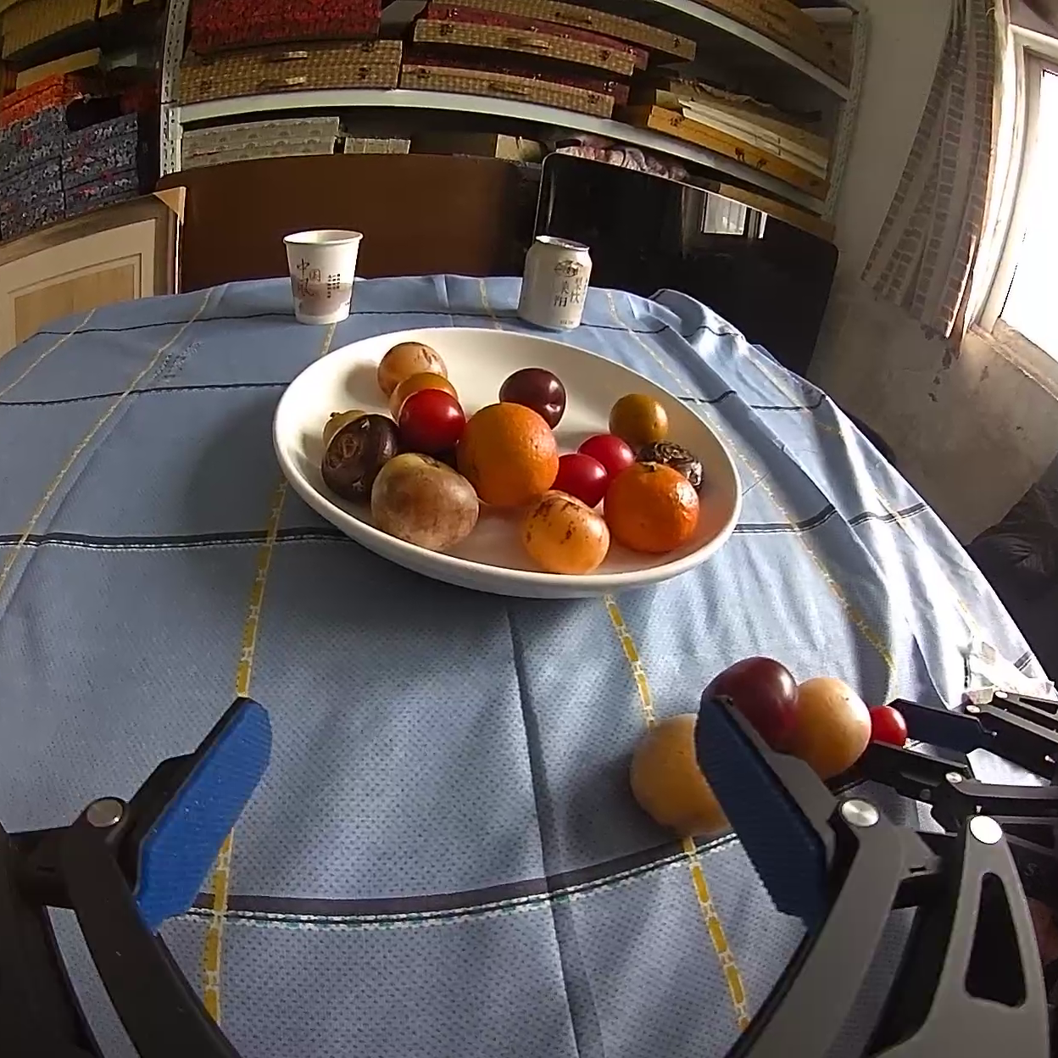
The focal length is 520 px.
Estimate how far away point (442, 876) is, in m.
0.141
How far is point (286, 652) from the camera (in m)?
0.192
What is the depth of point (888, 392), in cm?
115.6
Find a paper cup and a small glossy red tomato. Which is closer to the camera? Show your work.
Paper cup: pixel (321, 258), depth ≈ 39.2 cm
Small glossy red tomato: pixel (430, 414), depth ≈ 23.1 cm
Comparison: 23.1 < 39.2
Closer to the camera: small glossy red tomato
